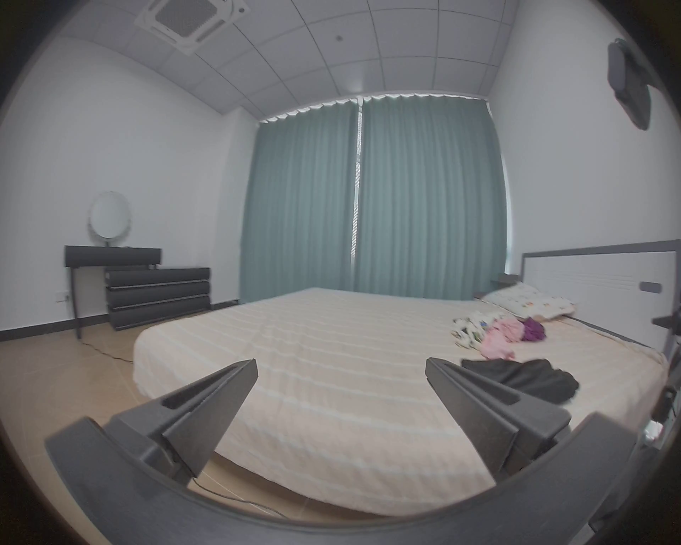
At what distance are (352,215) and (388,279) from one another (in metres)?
0.806

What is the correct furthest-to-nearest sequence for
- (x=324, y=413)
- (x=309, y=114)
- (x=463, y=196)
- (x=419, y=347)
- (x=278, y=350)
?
(x=309, y=114)
(x=463, y=196)
(x=419, y=347)
(x=278, y=350)
(x=324, y=413)

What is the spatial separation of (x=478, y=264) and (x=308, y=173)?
2229 millimetres

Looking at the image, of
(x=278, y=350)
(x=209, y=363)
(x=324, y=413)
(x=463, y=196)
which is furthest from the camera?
(x=463, y=196)

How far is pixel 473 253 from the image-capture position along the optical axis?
165.7 centimetres

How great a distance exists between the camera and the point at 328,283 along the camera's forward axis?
2.107 metres

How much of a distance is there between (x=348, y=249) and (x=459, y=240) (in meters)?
1.189

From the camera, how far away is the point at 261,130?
7.640 feet

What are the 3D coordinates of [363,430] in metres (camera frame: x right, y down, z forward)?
(0.040, 0.263, 0.248)

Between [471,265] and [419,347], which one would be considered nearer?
[419,347]

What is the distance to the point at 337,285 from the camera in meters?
2.078

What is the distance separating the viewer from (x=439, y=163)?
168.7 cm

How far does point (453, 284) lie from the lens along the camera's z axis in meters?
1.734

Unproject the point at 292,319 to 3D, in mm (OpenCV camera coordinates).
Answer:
(-211, 210, 803)

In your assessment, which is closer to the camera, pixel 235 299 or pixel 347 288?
pixel 347 288

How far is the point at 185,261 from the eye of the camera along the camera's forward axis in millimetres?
1821

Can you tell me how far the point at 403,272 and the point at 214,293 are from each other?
2299mm

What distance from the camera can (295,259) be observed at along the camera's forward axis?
87.22 inches

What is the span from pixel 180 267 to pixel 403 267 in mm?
2536

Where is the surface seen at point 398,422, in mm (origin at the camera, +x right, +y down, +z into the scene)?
(103, 262, 258)

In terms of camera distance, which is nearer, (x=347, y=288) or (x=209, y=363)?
(x=209, y=363)

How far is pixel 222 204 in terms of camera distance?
205.5 centimetres

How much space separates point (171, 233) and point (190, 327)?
1852mm
